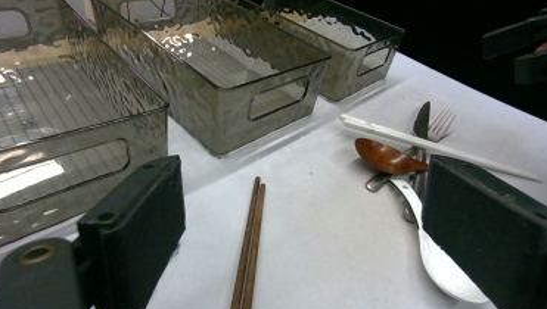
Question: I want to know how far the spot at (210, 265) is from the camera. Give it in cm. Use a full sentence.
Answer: In camera coordinates, the spot at (210, 265) has a depth of 22.7 centimeters.

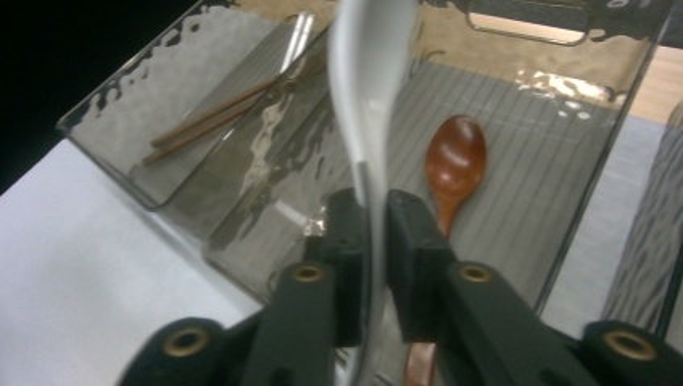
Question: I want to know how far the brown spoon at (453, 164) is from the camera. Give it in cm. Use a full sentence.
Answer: In camera coordinates, the brown spoon at (453, 164) has a depth of 23.7 centimeters.

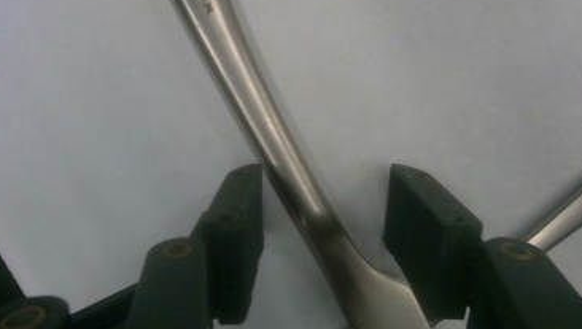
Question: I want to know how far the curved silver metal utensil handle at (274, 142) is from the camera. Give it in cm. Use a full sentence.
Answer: In camera coordinates, the curved silver metal utensil handle at (274, 142) has a depth of 10.8 centimeters.

